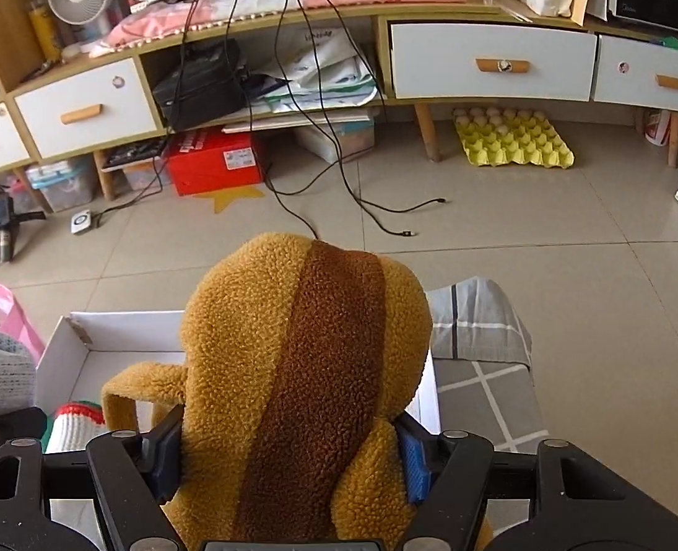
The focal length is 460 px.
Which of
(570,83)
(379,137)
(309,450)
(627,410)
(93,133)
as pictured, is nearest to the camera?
(309,450)

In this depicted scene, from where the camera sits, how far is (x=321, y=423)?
10.6 centimetres

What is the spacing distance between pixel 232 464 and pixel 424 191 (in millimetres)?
988

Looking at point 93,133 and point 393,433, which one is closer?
point 393,433

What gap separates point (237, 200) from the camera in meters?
1.084

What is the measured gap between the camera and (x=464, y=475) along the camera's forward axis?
0.079 m

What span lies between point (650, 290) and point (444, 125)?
722 millimetres

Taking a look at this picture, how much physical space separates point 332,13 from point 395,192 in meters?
0.424

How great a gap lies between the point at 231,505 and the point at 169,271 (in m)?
0.901

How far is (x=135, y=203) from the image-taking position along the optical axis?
113.7 centimetres

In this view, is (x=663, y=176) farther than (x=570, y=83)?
Yes

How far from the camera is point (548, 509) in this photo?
6.3 cm

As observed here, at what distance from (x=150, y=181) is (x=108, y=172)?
0.122 meters

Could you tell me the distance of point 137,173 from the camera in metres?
1.135

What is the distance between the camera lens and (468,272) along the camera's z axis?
847 mm

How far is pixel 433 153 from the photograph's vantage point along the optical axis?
1.107m

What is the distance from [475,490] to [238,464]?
5.6 centimetres

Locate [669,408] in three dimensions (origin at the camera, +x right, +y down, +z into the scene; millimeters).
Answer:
(550, 202, 593)

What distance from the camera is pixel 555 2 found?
0.805m

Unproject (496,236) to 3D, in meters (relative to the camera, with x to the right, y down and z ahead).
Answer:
(0.323, -0.082, 0.911)

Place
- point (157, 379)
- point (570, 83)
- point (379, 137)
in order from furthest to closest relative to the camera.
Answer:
point (379, 137), point (570, 83), point (157, 379)

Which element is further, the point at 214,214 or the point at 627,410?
the point at 214,214

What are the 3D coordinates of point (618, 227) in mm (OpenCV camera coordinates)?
(635, -117, 906)
